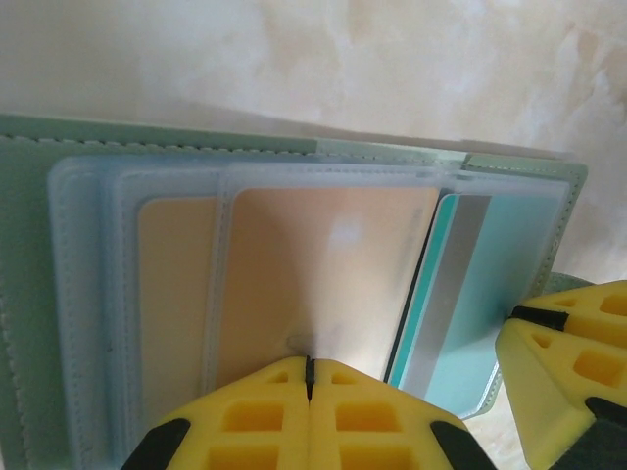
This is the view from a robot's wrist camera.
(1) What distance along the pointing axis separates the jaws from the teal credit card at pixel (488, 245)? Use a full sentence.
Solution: The axial distance from the jaws to the teal credit card at pixel (488, 245) is 0.035 m.
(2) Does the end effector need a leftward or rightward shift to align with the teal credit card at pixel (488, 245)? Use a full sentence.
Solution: Horizontally, the teal credit card at pixel (488, 245) is offset from the gripper to the right.
